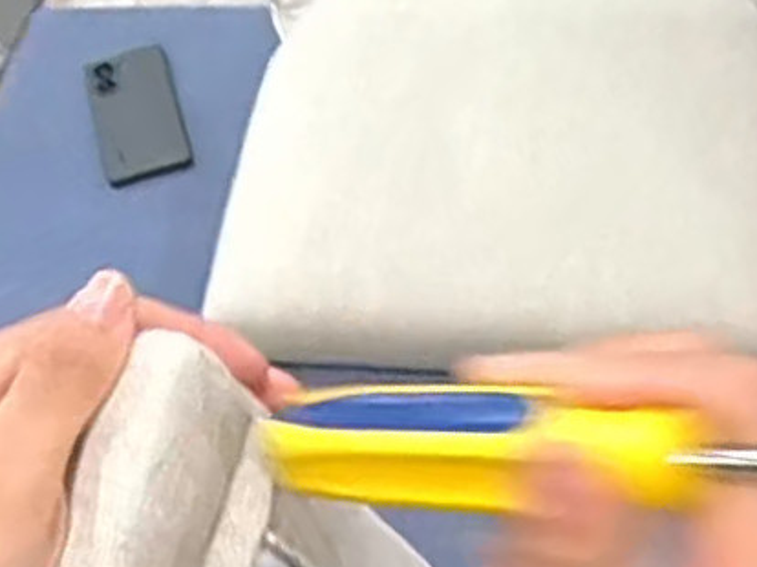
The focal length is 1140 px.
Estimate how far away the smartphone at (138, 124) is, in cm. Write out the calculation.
Edge pixels: (118, 53), (152, 177)
True span parallel to the image plane ≈ 11.7 cm
Apparent span = √((152 − 118)² + (177 − 53)²) = 129 px
Distance from the camera = focal length × true span / apparent span = 1140 × 11.7 / 129 = 103.4 cm
